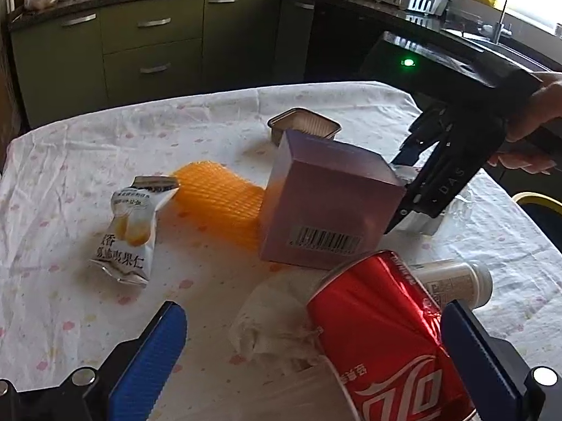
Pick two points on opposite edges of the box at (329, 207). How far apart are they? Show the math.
Actual size ≈ 8.7 cm
Edges: (315, 267), (346, 143)
Size in the image = sqrt((346 - 315)^2 + (267 - 143)^2) = 128 px
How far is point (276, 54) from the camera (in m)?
1.588
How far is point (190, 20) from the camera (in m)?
1.242
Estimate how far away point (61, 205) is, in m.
0.268
